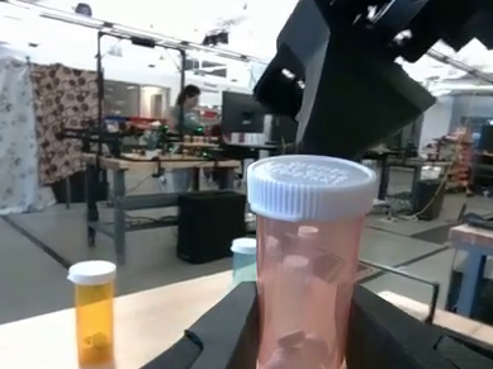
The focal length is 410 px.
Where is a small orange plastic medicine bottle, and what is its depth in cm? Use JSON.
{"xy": [93, 274], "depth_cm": 24.7}
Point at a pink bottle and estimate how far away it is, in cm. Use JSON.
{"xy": [309, 190], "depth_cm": 7.7}
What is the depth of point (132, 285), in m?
2.77
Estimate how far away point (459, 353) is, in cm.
6.8
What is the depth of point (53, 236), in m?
3.67
